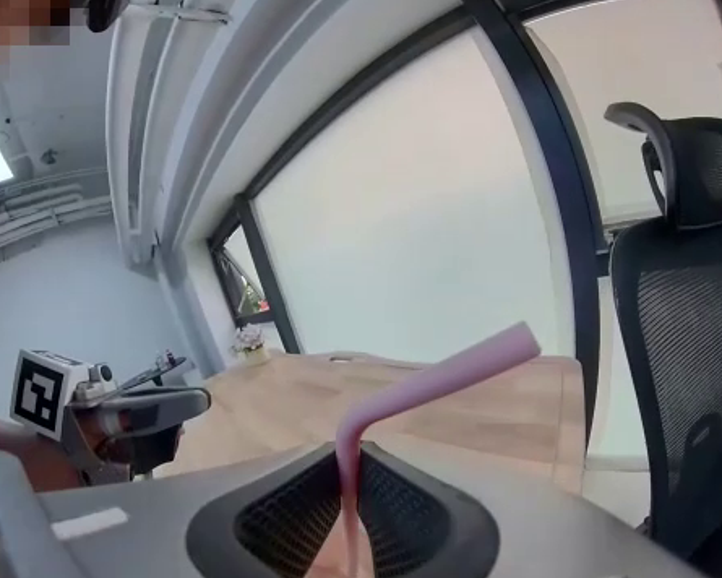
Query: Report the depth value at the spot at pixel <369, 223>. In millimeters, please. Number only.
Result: 1091
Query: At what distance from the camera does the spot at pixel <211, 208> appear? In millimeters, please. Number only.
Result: 1620
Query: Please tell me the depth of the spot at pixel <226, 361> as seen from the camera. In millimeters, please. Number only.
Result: 2182
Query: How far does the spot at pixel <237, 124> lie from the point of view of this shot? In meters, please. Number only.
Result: 0.954
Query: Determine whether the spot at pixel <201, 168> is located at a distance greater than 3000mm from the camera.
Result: no
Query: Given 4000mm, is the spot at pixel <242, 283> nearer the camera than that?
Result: yes
